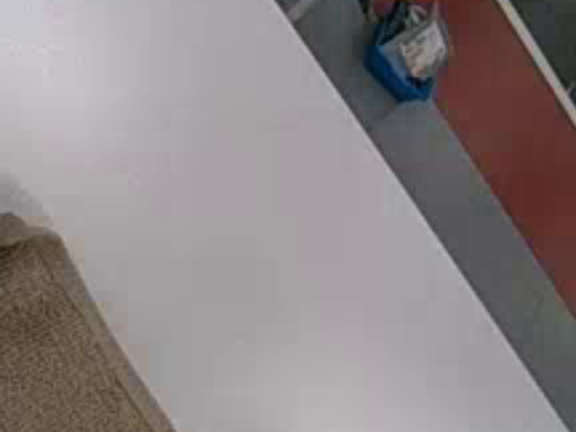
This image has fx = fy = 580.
less depth (the surface at (241,180) vs the surface at (489,140)) ... surface at (241,180)
the surface at (382,406) z distance from camera (cm) ... 29
measured depth of the surface at (446,86) (cm) ... 207
